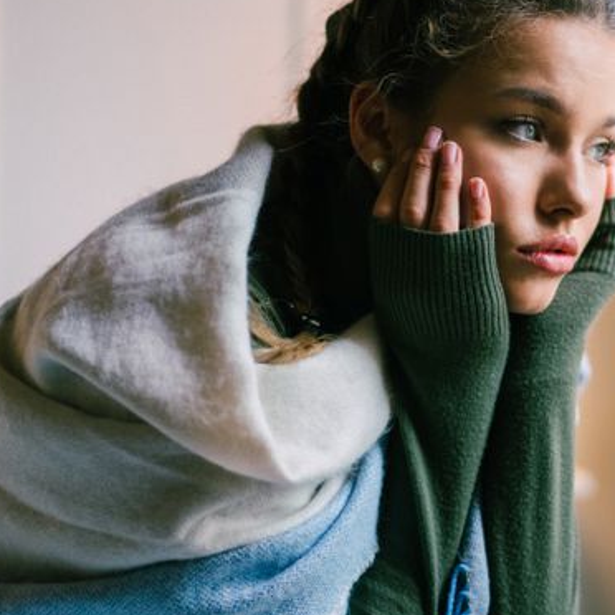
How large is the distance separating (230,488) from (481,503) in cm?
25

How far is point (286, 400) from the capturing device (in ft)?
2.29

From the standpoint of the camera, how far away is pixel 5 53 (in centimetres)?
181

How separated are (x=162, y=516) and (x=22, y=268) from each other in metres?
1.19

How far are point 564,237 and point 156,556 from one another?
377 millimetres

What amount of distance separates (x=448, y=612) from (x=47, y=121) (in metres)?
1.26

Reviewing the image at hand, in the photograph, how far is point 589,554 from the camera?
191 centimetres

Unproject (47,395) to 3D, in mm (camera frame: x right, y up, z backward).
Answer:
(-168, -57, -709)

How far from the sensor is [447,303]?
768 millimetres

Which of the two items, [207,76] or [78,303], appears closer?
[78,303]

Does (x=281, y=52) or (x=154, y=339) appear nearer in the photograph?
(x=154, y=339)

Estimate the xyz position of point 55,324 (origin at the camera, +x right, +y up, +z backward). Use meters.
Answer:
(-0.16, -0.01, -0.67)

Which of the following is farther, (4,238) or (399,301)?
(4,238)

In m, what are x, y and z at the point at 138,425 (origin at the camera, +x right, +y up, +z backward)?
(-0.11, -0.07, -0.69)

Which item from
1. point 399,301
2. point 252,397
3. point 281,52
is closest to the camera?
point 252,397

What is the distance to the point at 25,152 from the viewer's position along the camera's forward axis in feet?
5.95

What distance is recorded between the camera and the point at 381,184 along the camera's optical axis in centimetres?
86

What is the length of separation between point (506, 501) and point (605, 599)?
1181mm

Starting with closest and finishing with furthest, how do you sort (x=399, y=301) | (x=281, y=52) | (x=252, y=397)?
(x=252, y=397)
(x=399, y=301)
(x=281, y=52)

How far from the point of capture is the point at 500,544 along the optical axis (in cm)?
84

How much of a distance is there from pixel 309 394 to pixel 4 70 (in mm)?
1300

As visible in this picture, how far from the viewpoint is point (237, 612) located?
0.72 m

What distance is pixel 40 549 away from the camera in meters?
0.74
